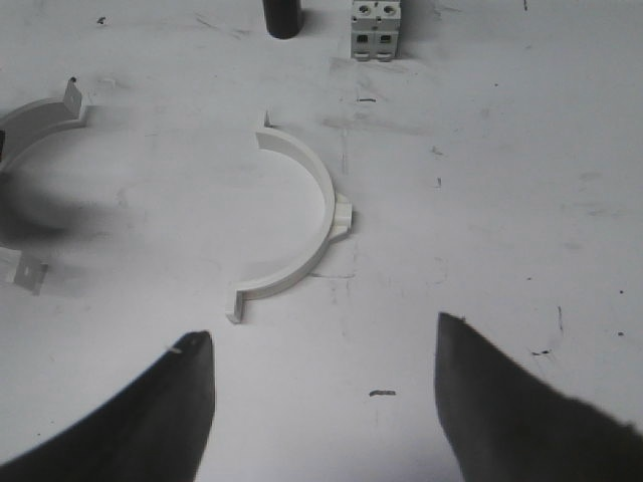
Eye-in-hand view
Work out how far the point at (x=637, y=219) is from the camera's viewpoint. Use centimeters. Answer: 33.4
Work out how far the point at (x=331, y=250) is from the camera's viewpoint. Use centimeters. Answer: 33.2
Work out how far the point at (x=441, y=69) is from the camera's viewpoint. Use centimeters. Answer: 39.3
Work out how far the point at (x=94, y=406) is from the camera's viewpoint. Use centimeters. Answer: 29.4
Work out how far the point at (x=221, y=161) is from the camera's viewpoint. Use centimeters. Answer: 36.4
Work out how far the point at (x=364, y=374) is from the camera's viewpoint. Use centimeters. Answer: 29.7
